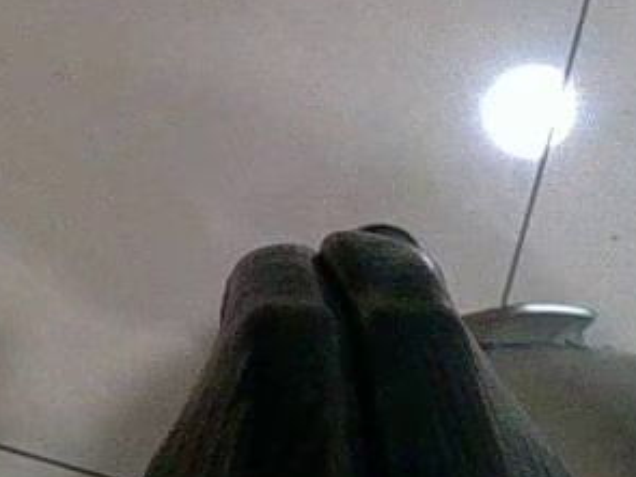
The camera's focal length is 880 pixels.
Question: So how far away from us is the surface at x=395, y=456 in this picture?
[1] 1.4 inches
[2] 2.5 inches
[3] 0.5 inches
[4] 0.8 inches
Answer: [2]

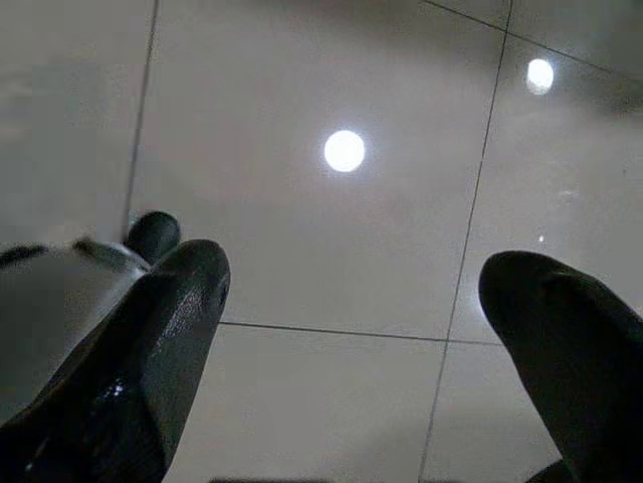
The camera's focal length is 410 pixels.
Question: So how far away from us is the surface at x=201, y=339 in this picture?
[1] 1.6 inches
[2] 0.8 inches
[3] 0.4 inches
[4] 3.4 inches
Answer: [4]

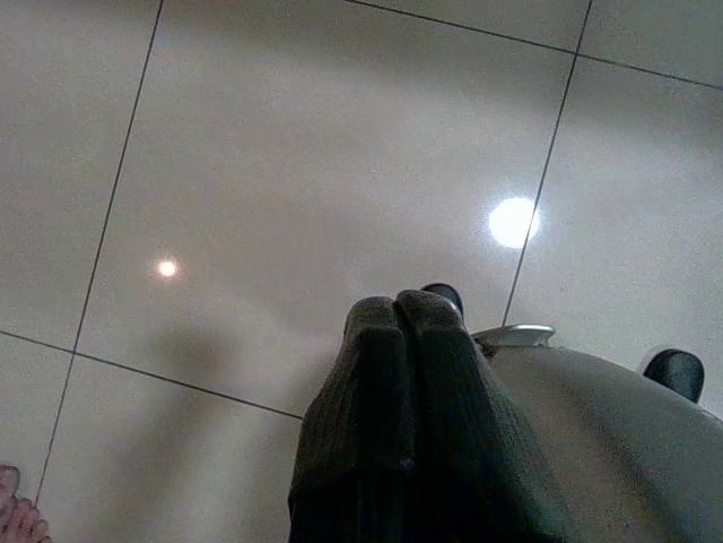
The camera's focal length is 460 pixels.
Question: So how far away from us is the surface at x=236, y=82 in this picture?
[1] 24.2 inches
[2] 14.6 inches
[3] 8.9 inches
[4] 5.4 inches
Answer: [1]

